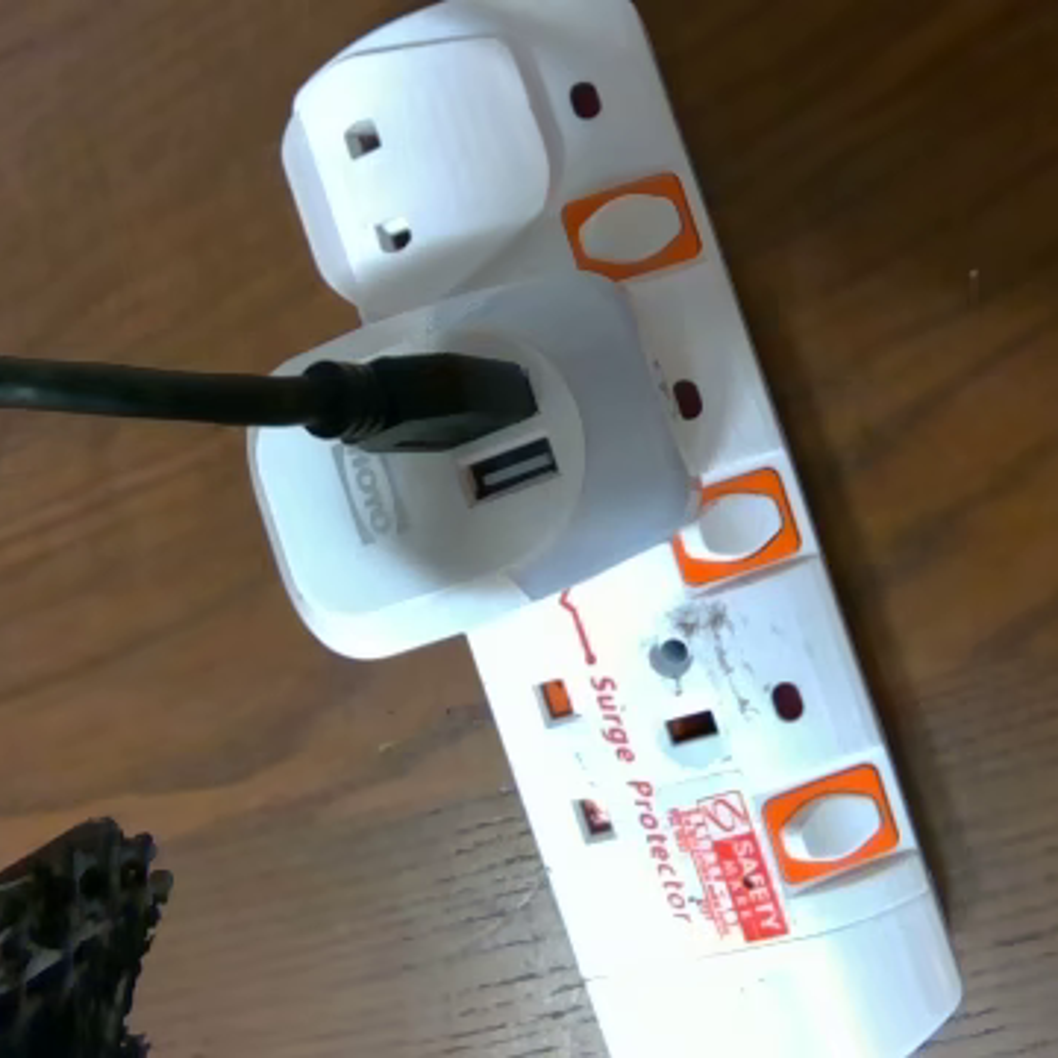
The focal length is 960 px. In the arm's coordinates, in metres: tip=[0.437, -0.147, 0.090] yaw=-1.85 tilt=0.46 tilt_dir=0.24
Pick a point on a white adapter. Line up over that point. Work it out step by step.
White adapter: at (489, 171)
Spot straight below the gripper: (686, 712)
Gap right in the image ≈ -0.034 m
Gap up in the image ≈ 0.093 m
Image right, in the arm's axes = (cos(yaw), sin(yaw)) = (cos(-1.85), sin(-1.85)) = (-0.276, -0.961)
Image up, in the arm's axes = (-sin(yaw), cos(yaw)) = (0.961, -0.276)
Move = gap right * image right + gap up * image up = -0.034 * (-0.276, -0.961) + 0.093 * (0.961, -0.276) = (0.099, 0.007) m
Target = tip + move = (0.437, -0.147) + (0.099, 0.007) = (0.536, -0.140) m
Distance to move = sqrt(0.099^2 + 0.007^2) = 0.099 m
Lined up before the move (within 0.02 m)? 0.099 >= 0.02, so no
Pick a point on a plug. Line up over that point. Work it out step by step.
Plug: at (424, 539)
Spot straight below the gripper: (686, 712)
Gap right in the image ≈ -0.034 m
Gap up in the image ≈ 0.031 m
Image right, in the arm's axes = (cos(yaw), sin(yaw)) = (cos(-1.85), sin(-1.85)) = (-0.276, -0.961)
Image up, in the arm's axes = (-sin(yaw), cos(yaw)) = (0.961, -0.276)
Move = gap right * image right + gap up * image up = -0.034 * (-0.276, -0.961) + 0.031 * (0.961, -0.276) = (0.039, 0.024) m
Target = tip + move = (0.437, -0.147) + (0.039, 0.024) = (0.476, -0.123) m
Distance to move = sqrt(0.039^2 + 0.024^2) = 0.046 m
Lined up before the move (within 0.02 m)? 0.046 >= 0.02, so no
